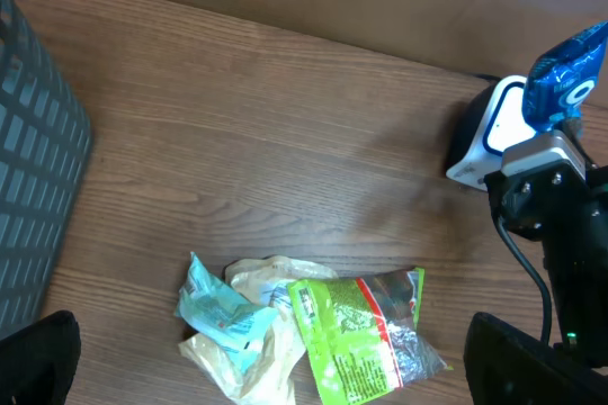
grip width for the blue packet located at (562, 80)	47 mm
